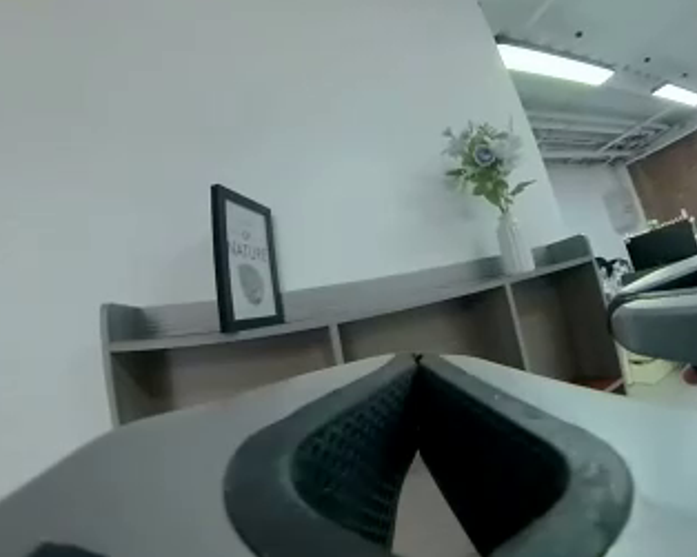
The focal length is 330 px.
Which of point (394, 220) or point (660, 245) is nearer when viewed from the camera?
point (394, 220)

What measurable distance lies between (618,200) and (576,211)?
1032mm

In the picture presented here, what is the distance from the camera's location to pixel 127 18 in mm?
531

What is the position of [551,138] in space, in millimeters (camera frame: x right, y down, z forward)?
(2285, -1521, 3097)

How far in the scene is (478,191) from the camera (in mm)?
511

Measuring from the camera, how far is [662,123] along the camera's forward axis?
289.1 centimetres

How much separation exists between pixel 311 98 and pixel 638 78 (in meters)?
3.498

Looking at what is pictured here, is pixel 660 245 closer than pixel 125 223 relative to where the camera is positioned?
No

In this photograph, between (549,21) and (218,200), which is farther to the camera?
(549,21)

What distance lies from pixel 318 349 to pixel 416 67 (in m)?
0.643

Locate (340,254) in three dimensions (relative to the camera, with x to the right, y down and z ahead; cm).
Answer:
(-1.4, -4.1, 58.5)

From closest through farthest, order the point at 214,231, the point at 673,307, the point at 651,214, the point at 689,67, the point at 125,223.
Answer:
the point at 673,307 < the point at 214,231 < the point at 125,223 < the point at 689,67 < the point at 651,214

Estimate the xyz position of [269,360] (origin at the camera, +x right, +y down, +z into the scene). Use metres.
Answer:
(-0.119, 0.125, 0.524)

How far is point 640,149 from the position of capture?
340.9cm

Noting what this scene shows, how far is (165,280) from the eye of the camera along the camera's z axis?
52.1 centimetres

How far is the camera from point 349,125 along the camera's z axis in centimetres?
61.5

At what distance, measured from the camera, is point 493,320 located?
1.808 ft

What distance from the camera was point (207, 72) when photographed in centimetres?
56.5

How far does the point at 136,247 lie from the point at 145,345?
0.641 ft

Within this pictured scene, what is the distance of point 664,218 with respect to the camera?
3.396m

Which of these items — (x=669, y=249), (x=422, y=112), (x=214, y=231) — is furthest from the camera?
(x=669, y=249)

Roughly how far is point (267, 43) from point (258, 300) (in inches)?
20.84

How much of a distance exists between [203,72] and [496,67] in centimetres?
73.4
